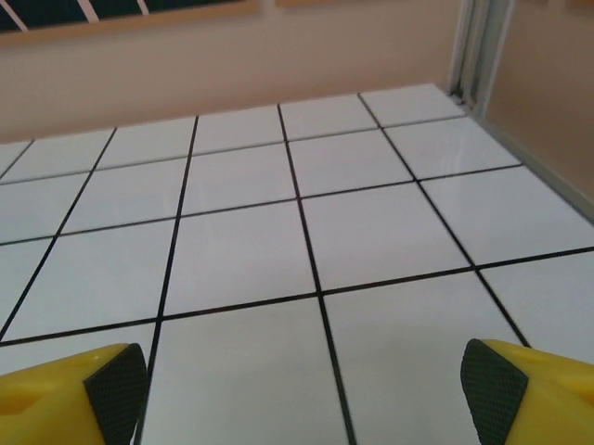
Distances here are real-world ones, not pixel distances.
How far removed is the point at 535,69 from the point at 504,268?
269 millimetres

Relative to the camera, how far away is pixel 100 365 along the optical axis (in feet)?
0.25

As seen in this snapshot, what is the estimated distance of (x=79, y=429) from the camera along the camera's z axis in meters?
0.07

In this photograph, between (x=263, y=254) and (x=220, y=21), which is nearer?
(x=263, y=254)

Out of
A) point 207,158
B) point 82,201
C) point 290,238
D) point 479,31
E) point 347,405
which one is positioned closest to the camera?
point 347,405

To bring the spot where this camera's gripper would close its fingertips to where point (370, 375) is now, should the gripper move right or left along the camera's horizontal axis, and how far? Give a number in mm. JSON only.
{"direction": "right", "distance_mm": 36}

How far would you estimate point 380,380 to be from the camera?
18.5 centimetres

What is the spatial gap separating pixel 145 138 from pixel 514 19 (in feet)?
1.42

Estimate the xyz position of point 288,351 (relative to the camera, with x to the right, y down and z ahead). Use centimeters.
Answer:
(-0.5, 6.9, 20.1)

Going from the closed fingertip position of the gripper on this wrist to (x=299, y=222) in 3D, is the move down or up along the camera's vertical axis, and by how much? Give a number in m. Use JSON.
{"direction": "up", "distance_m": 0.038}

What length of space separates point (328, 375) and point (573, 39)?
1.222 feet

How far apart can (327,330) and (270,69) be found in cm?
35.0

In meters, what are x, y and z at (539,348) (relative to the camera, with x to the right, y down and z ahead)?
(0.127, 0.064, 0.190)

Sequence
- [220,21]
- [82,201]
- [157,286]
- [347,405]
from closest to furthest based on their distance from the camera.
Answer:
[347,405], [157,286], [82,201], [220,21]

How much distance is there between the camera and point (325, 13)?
417mm

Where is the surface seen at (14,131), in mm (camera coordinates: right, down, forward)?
(-347, -117, 446)

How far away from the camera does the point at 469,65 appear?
0.46 metres

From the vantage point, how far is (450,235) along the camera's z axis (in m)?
0.26

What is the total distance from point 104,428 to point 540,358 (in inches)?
3.63

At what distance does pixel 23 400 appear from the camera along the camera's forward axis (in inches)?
2.78

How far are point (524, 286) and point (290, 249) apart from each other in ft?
0.49

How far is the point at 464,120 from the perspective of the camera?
1.253ft

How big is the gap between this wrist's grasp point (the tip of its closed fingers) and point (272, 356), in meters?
0.11

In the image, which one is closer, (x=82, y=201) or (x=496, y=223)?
(x=496, y=223)

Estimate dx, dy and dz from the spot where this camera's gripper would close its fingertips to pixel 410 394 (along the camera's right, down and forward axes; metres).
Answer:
(0.054, 0.048, 0.085)

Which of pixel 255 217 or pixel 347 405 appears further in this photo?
pixel 255 217

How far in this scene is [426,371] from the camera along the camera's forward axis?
186 mm
